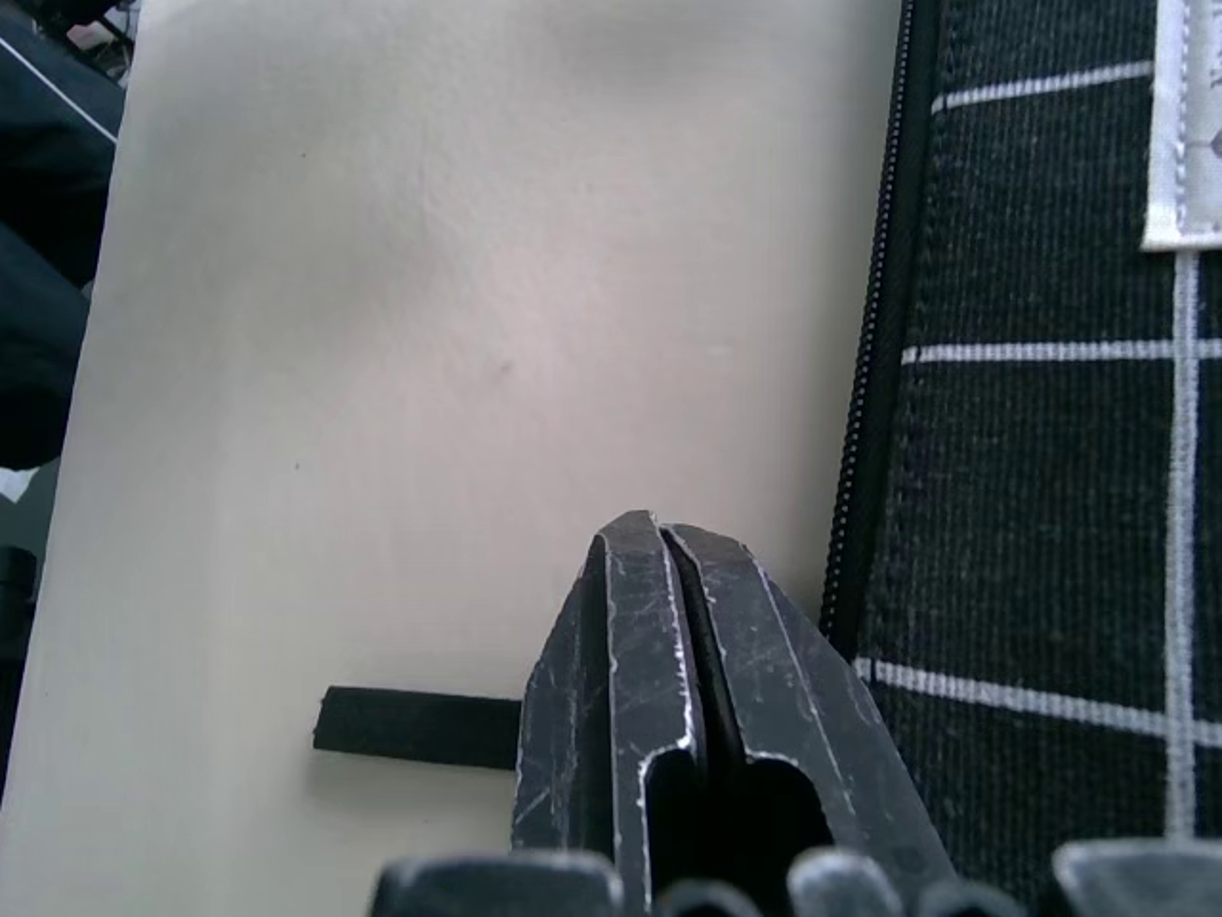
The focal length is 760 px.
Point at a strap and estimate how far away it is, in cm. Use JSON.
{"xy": [411, 726], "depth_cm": 12.3}
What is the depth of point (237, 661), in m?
0.144
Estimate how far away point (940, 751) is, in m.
0.089
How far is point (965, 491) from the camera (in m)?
0.101
